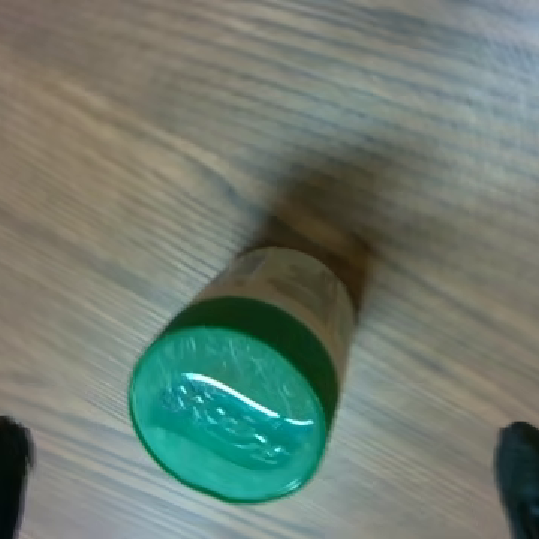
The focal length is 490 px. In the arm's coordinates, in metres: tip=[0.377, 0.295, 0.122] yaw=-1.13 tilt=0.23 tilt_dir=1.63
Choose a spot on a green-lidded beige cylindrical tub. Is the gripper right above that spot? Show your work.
Green-lidded beige cylindrical tub: at (238, 373)
Going straight down, the gripper lands at: (337, 252)
Error right in the picture ≈ -0.020 m
Error up in the picture ≈ -0.013 m
Picture right, in the arm's axes = (cos(yaw), sin(yaw)) = (cos(-1.13), sin(-1.13)) = (0.427, -0.904)
Picture up, in the arm's axes = (-sin(yaw), cos(yaw)) = (0.904, 0.427)
Move = error right × picture right + error up × picture up = -0.020 × (0.427, -0.904) + (-0.013) × (0.904, 0.427) = (-0.020, 0.013) m
Goal = tip + move = (0.377, 0.295) + (-0.020, 0.013) = (0.357, 0.308) m
Distance to move = √((-0.020)² + 0.013²) = 0.024 m
Lined up (within 0.02 m)? 0.024 ≥ 0.02, so no
